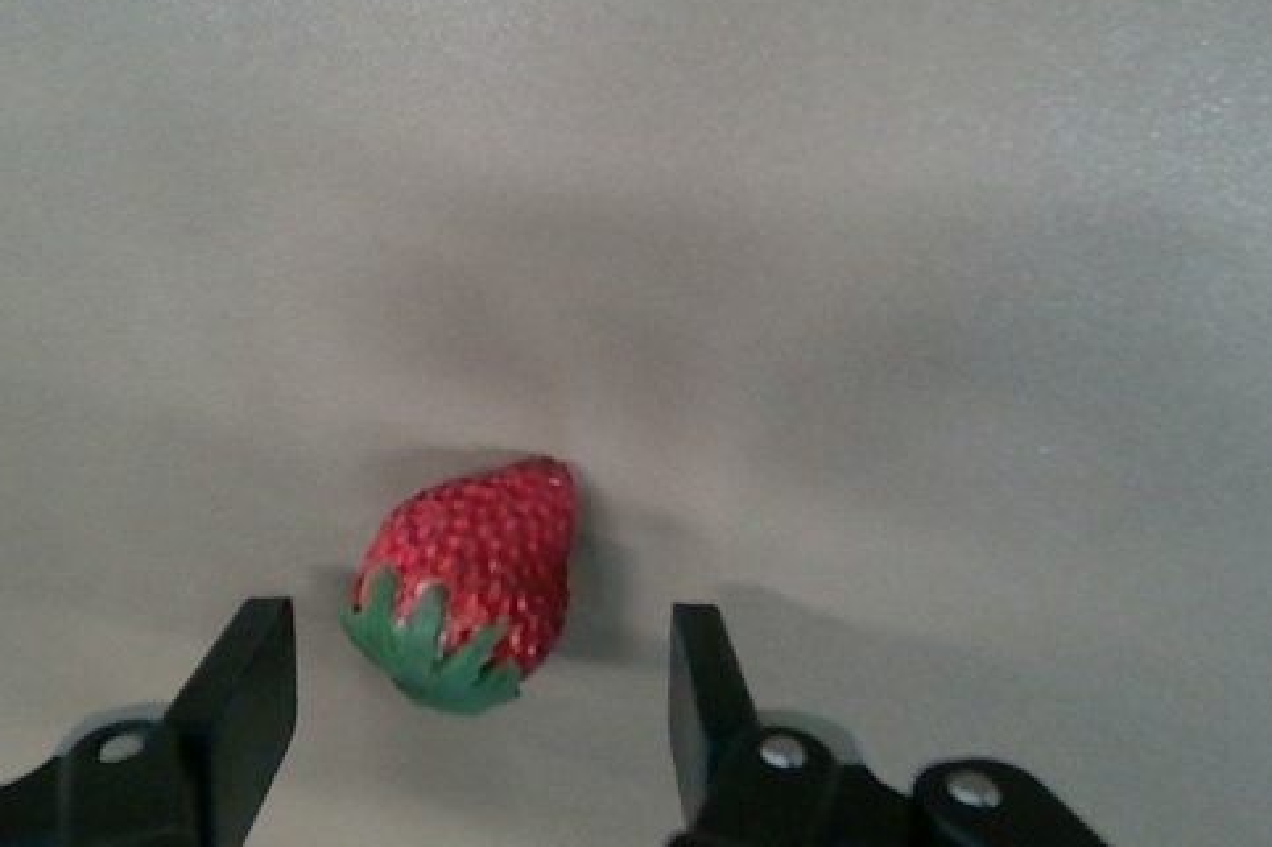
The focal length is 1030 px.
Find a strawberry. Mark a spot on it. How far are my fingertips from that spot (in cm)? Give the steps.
Where the fingertips would meet: pixel (488, 653), depth ≈ 16.4 cm
Strawberry: pixel (457, 608), depth ≈ 13.7 cm
Forward = object depth - fingertip depth = 13.7 - 16.4 = -2.7 cm
Right of the fingertips ≈ -0.2 cm
Down from the fingertips ≈ -1.6 cm
Total distance = √(forward² + right² + down²) = √((-2.7)² + (-0.2)² + (-1.6)²) = 3.1 cm
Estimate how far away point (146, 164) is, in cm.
15.7
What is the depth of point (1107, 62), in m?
0.143
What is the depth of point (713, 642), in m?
0.140
